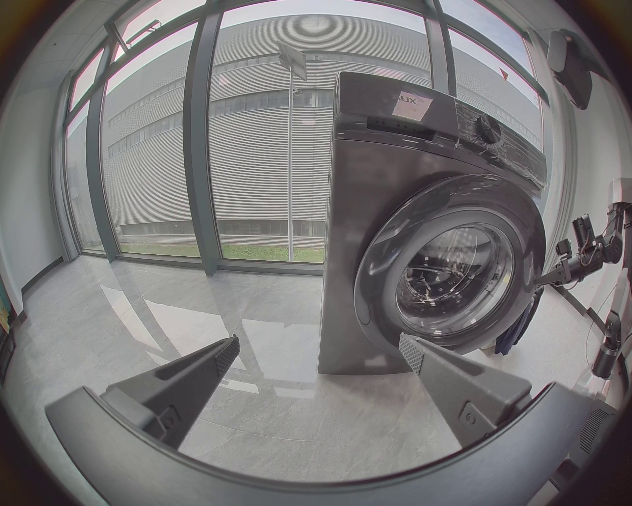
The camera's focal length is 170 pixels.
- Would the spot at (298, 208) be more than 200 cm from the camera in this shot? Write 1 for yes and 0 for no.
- 0
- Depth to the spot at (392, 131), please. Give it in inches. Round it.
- 9 in.
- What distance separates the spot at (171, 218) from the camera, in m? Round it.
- 1.06 m.
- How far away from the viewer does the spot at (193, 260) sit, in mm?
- 1187 mm.
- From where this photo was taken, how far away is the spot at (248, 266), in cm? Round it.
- 117 cm.
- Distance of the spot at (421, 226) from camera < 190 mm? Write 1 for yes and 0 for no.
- 0
